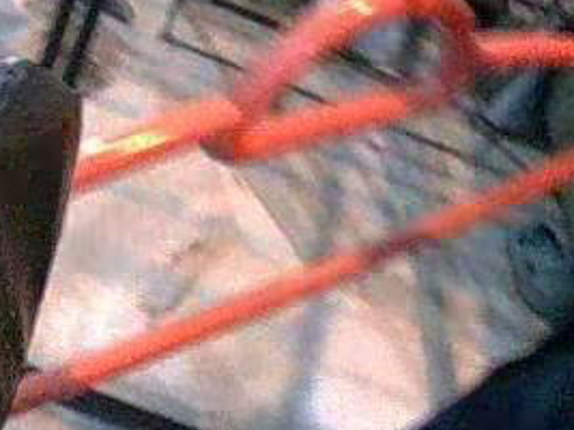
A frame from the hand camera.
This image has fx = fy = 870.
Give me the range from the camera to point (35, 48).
approximately 47.0in
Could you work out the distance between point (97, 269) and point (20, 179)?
approximately 37.2in
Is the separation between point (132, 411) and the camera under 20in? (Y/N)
N
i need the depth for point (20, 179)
approximately 3.2in
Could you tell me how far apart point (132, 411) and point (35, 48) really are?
approximately 22.2in
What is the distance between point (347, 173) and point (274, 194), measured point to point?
approximately 5.1in
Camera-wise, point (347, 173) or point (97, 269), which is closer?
point (97, 269)
